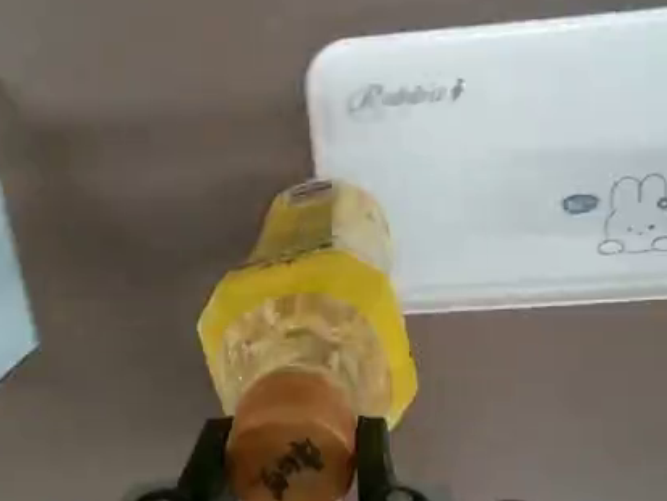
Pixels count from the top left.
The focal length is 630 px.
<question>Tell me the distance between the camera and the cream tray at (527, 158). Roughly is fine. Answer in a sentence.</question>
<answer>The scene depth at the cream tray at (527, 158) is 47 cm.</answer>
<question>Does the camera see the surface at (250, 331) at a greater distance than the surface at (517, 163)? (yes/no)</question>
<answer>No</answer>
<question>Estimate the real-world distance between the cream tray at (527, 158) and the surface at (158, 384). Roughly is fine. Answer in a sentence.</question>
<answer>The segment joining the cream tray at (527, 158) and the surface at (158, 384) has a length of 37 cm.</answer>
<question>Which is the more distant of the surface at (86, 351) and the surface at (248, 467)? Answer in a sentence.</question>
<answer>Of the surface at (86, 351) and the surface at (248, 467), the one with the larger depth is the surface at (86, 351).</answer>
<question>What's the distance from my viewpoint to the surface at (158, 384)? Roughly is fine. Answer in a sentence.</question>
<answer>Looking through the camera, the surface at (158, 384) is about 57 cm away.</answer>
<question>If I'm looking through this camera, how far away is the surface at (535, 24)? Roughly is fine. Answer in a sentence.</question>
<answer>Judging by eye, the surface at (535, 24) is 44 cm from the camera.</answer>
<question>quick q: the surface at (84, 150) under 80 cm from the cam? (yes/no)</question>
<answer>Yes</answer>
